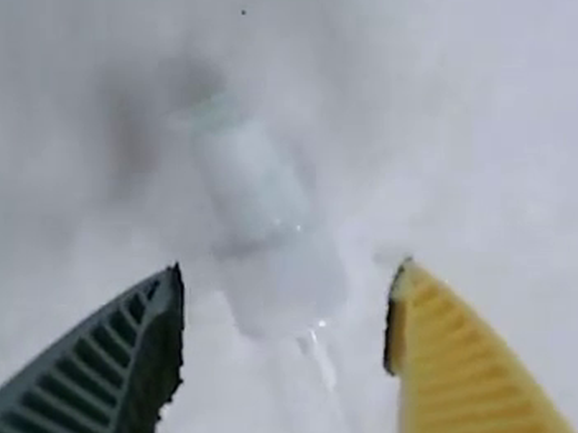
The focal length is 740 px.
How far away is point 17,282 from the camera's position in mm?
145

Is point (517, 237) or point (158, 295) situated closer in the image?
point (158, 295)

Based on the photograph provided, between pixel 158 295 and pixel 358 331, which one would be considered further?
pixel 358 331

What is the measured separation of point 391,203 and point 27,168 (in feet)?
0.235

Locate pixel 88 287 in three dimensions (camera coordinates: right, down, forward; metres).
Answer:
(-0.040, 0.014, 0.147)

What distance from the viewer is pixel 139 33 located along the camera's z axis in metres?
0.133

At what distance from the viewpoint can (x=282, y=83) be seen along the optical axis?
0.459ft

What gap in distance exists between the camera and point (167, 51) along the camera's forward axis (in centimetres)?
13.5

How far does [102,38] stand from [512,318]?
102 millimetres

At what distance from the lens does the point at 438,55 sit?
14.3 cm

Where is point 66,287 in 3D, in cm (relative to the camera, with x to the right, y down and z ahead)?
(-4.4, 1.4, 14.6)

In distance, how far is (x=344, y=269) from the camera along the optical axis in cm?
15.4

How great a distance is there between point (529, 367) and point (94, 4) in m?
0.118

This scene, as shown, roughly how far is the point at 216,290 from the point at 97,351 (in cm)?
4.6

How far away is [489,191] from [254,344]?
0.188 feet

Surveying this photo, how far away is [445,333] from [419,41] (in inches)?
2.24

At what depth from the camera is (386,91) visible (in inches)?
5.64

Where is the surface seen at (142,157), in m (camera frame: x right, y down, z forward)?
(-0.028, -0.011, 0.140)

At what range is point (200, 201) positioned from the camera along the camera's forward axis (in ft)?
0.476

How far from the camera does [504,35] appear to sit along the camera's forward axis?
0.143 metres
